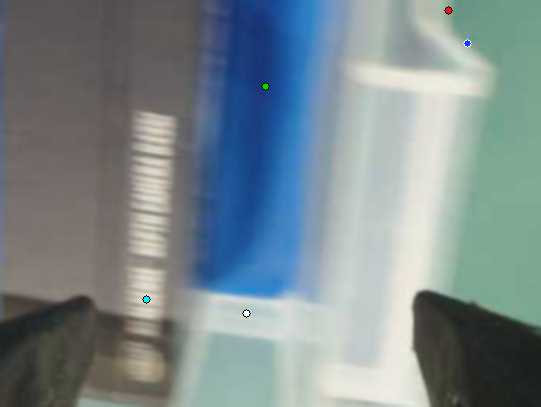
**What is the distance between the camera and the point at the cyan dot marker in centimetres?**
Approx. 26.7 cm

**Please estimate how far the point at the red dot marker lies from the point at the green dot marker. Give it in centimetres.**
Approx. 7.2 cm

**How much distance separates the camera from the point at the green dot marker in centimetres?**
Approx. 33.6 cm

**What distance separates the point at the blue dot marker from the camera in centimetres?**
Approx. 35.7 cm

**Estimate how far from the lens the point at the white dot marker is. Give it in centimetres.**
Approx. 36.7 cm

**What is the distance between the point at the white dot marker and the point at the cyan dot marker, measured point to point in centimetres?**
Approx. 10.5 cm

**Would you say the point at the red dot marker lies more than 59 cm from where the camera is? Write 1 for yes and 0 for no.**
0

